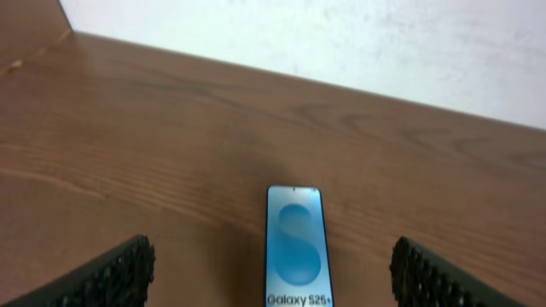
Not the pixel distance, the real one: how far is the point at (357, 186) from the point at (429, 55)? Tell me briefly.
Around 0.282 m, point to point.
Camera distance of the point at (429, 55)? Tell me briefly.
Maybe 0.488 m.
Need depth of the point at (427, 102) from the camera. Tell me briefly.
0.556 m from the camera.
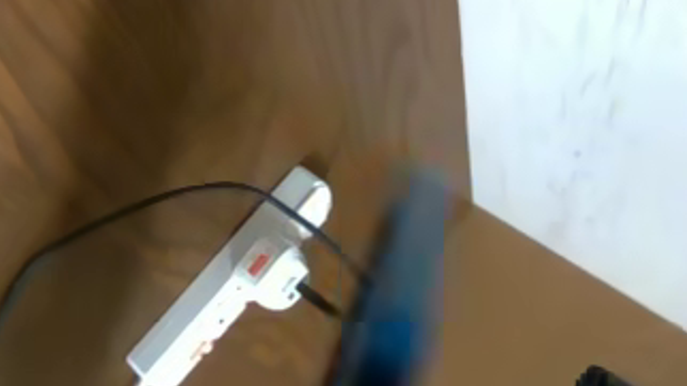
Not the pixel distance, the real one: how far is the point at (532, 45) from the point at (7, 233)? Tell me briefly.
Around 0.456 m, point to point.
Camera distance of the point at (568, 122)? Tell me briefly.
Maybe 0.676 m.
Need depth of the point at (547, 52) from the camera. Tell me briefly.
0.606 m from the camera.
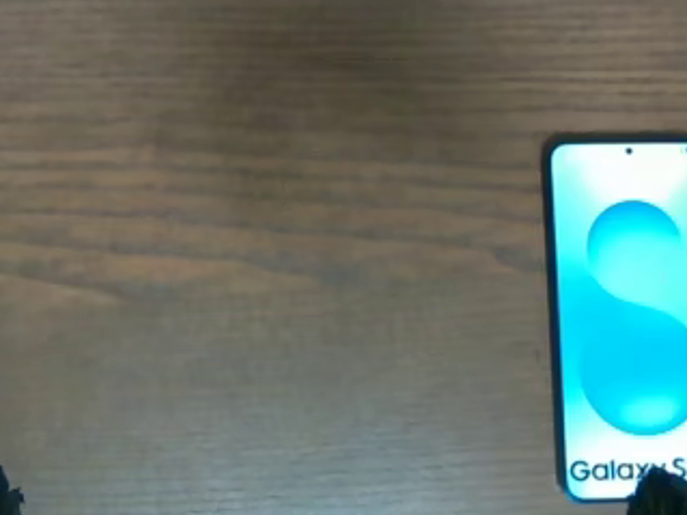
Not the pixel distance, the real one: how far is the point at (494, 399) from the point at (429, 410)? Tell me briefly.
Around 0.029 m, point to point.
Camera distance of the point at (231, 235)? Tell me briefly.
Maybe 0.309 m.
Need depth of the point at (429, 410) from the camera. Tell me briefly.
0.305 m from the camera.
